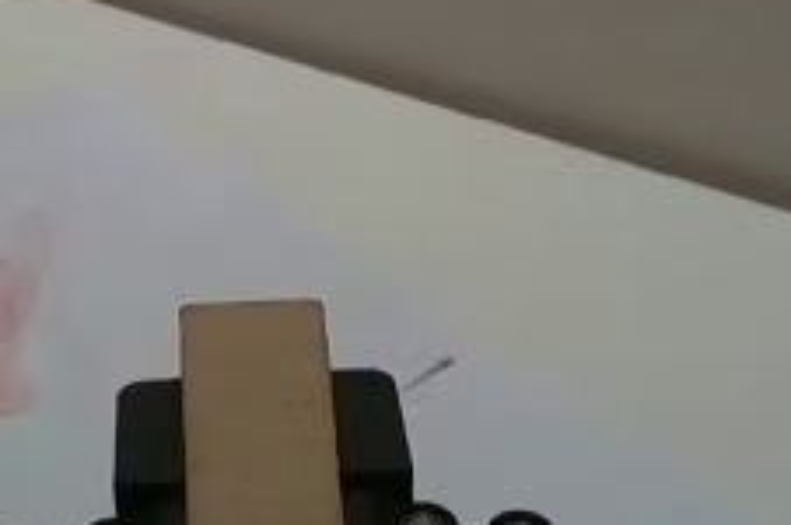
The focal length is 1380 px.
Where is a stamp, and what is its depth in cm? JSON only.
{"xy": [260, 488], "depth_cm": 14.6}
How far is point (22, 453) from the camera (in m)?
0.327
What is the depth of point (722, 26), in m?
0.347
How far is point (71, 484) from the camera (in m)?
0.320
